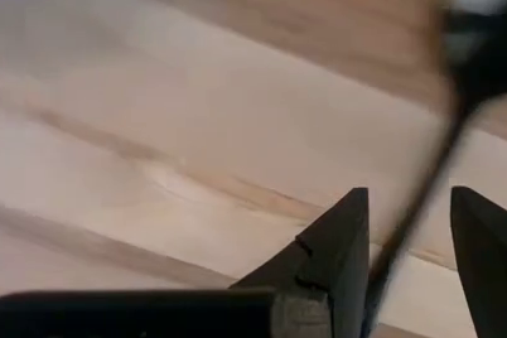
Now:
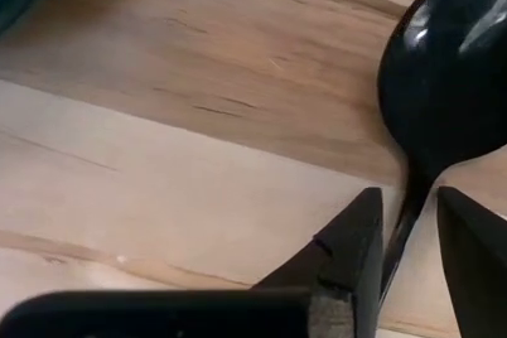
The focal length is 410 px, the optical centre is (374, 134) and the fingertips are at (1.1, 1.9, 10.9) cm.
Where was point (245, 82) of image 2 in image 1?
out of view
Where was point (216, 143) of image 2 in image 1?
[283, 56]
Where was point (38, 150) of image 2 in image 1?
[120, 49]
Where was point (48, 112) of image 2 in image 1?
[132, 13]
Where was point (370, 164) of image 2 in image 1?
[421, 89]
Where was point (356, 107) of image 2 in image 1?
[412, 31]
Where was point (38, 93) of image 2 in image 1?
out of view
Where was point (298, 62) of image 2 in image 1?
out of view
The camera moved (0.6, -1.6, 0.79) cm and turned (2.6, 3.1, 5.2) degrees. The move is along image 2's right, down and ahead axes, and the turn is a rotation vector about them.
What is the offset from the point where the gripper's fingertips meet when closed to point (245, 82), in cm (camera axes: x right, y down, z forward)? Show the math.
Match in image 1: out of view, so can't triangulate
Depth ≈ 9.5 cm
Right of the camera = (x - centre x) × depth / focal length = (245 - 374) × 9.5 / 410 = -3.0 cm
Down from the camera = (y - centre y) × depth / focal length = (82 - 134) × 9.5 / 410 = -1.2 cm
Offset = (right, down, depth) - fingertips = (-3.0, -1.2, 9.5) - (1.1, 1.9, 10.9) = (-4.1, -3.1, -1.4) cm
Would closing now pinch that exact spot? no
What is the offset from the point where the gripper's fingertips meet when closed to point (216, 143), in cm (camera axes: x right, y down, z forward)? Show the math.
Match in image 1: (283, 56)
Lens distortion: small
With the camera's turn undone = (283, 56) rotated by (-2.6, -3.1, -5.2) degrees = (254, 84)
Shift in y = 84 - 143 = -59 px
Pixels from centre = 84 - 134 = -50 px
Depth = (focal length × move down - pixels from centre × move ahead) / shift = (410 × (-1.6) - (-50) × 0.79) / (-59) = (-656 - (-39.5)) / (-59) = -616.5 / (-59) = 10.4 cm
Right of the camera = (x - centre x) × depth / focal length = (216 - 374) × 10.4 / 410 = -4.0 cm
Down from the camera = (y - centre y) × depth / focal length = (143 - 134) × 10.4 / 410 = 0.2 cm
Offset = (right, down, depth) - fingertips = (-4.0, 0.2, 10.4) - (1.1, 1.9, 10.9) = (-5.1, -1.7, -0.5) cm
Would closing now pinch that exact spot? no
